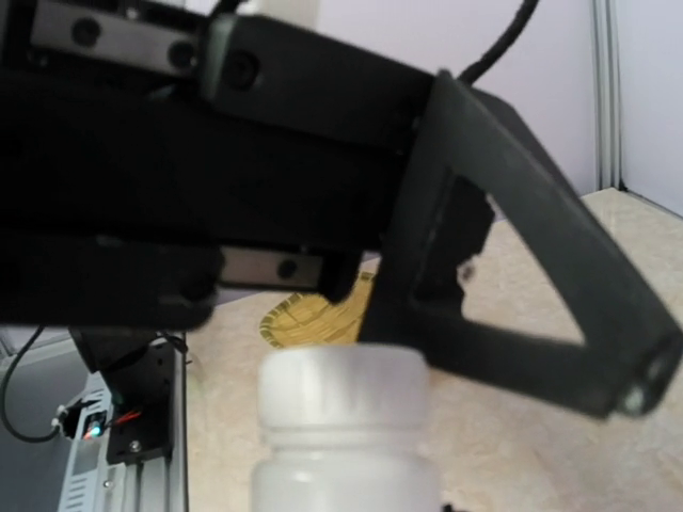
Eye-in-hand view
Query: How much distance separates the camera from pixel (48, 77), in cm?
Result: 9.3 cm
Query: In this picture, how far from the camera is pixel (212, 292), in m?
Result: 0.112 m
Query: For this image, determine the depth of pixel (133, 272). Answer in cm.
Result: 10.1 cm
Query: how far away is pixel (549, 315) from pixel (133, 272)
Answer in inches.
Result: 22.2 in
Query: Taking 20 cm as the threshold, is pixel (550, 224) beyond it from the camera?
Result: nope
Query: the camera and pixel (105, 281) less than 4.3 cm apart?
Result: nope
